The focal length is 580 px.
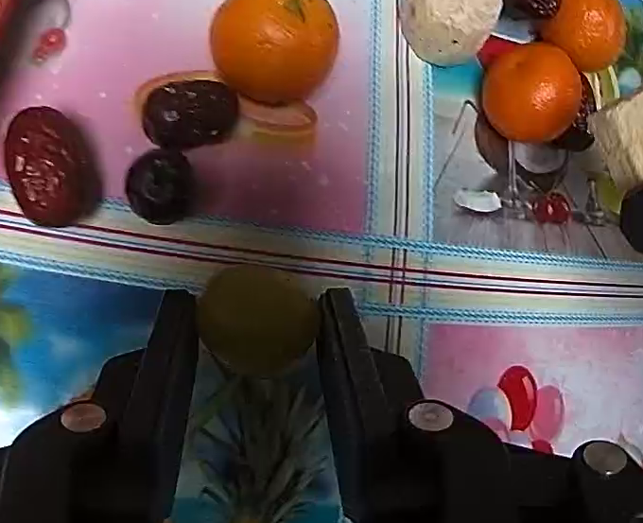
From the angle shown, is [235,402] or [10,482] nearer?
[10,482]

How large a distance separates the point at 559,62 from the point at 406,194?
0.217 ft

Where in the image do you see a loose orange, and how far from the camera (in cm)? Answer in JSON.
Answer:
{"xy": [275, 38], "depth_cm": 14.2}

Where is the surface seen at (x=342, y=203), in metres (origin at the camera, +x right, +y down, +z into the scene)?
(0.006, -0.017, 0.173)

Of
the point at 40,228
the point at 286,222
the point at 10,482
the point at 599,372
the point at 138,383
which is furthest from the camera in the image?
the point at 599,372

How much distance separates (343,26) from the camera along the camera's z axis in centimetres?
18.1

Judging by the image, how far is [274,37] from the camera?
5.61 inches

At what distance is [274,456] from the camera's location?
157mm

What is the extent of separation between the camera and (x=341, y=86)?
0.583 feet

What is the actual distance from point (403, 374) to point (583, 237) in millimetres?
132

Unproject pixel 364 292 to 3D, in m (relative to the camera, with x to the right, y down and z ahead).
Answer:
(0.013, 0.009, 0.171)

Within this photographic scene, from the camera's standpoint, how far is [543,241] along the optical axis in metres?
0.193

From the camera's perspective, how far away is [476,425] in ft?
0.272

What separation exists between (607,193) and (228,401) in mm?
158

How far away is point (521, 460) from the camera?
8.1cm

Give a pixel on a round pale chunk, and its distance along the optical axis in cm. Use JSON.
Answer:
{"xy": [448, 11], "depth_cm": 17.0}

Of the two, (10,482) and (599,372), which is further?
(599,372)

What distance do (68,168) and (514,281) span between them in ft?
0.464

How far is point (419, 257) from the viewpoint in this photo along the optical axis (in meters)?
0.178
